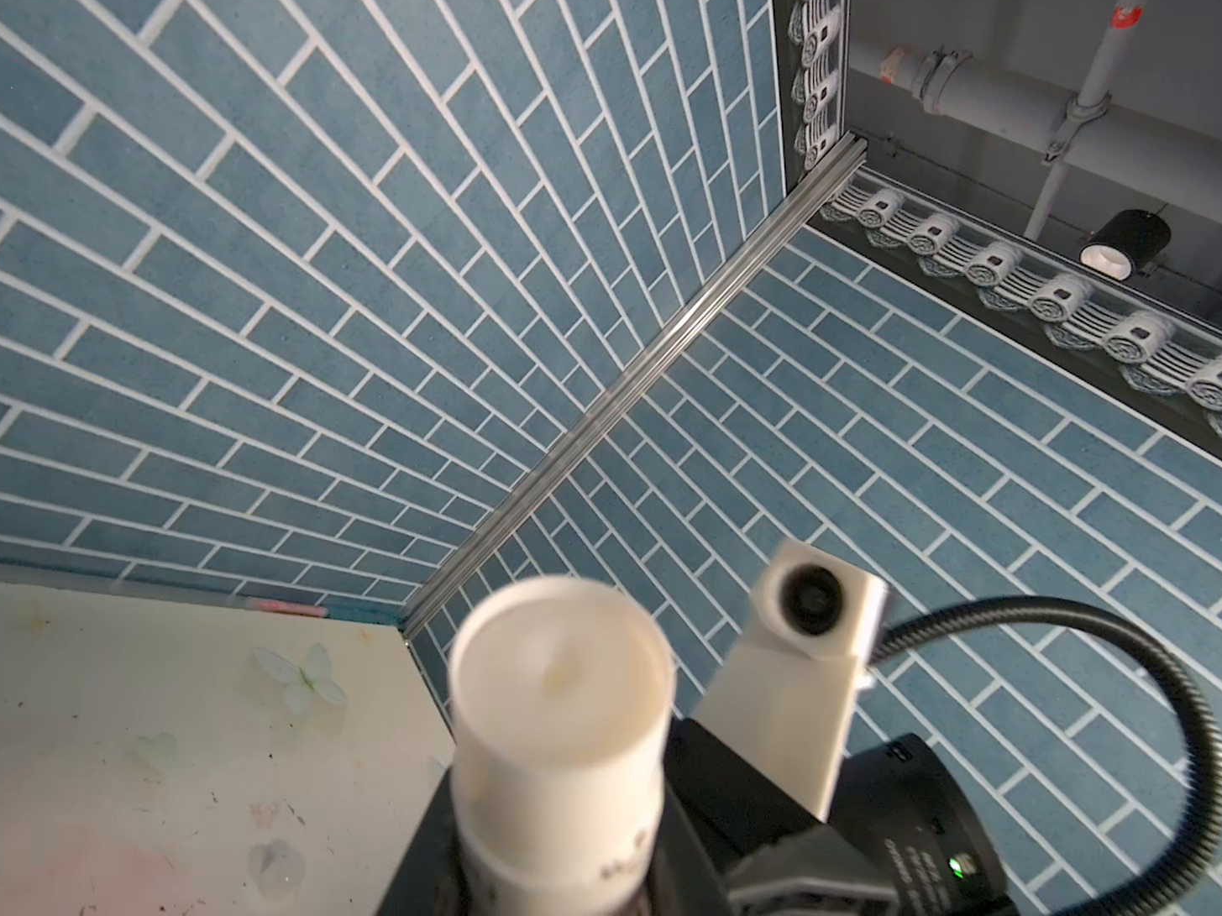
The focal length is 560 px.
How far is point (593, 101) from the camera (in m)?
0.530
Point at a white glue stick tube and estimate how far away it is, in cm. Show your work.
Location: (560, 651)
Edge pixels: (456, 746), (663, 746)
Size in the image = 663 - 456 = 207 px
True size ≈ 2.1 cm
Distance = focal length * true size / size in the image = 560 * 2.1 / 207 = 5.7 cm
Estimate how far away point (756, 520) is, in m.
0.730
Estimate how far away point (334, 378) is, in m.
0.558
